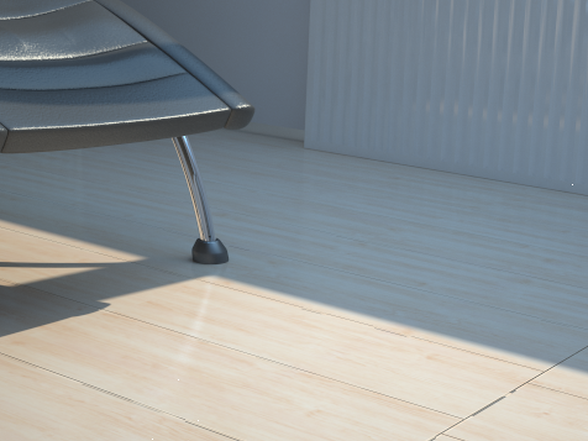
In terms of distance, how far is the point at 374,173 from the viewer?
3.37 meters

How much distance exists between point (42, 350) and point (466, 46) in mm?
1978

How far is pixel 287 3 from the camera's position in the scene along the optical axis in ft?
12.8

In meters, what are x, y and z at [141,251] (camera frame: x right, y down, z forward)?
(-0.32, 0.06, 2.35)

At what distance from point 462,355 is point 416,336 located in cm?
11

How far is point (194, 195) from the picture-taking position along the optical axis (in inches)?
89.7

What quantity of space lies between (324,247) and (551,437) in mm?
1045

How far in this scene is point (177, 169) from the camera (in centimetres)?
330

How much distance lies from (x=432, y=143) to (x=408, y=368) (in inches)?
72.7

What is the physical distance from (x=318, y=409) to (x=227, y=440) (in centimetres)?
16

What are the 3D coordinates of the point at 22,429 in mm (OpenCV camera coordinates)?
(-342, 265, 1454)

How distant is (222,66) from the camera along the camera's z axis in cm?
415

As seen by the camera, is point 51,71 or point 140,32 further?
point 140,32

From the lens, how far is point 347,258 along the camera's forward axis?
235 cm

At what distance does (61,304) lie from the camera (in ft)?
6.48

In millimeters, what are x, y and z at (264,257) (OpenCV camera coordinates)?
(-59, 77, 2332)

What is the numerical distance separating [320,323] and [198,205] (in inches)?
19.2

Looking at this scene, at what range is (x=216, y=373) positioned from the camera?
1662mm

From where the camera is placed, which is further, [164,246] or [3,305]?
[164,246]

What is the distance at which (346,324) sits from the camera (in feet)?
6.26

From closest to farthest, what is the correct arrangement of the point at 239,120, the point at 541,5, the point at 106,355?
the point at 106,355
the point at 239,120
the point at 541,5

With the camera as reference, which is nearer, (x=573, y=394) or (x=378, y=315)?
(x=573, y=394)

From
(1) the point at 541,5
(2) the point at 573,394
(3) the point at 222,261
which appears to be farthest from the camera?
(1) the point at 541,5
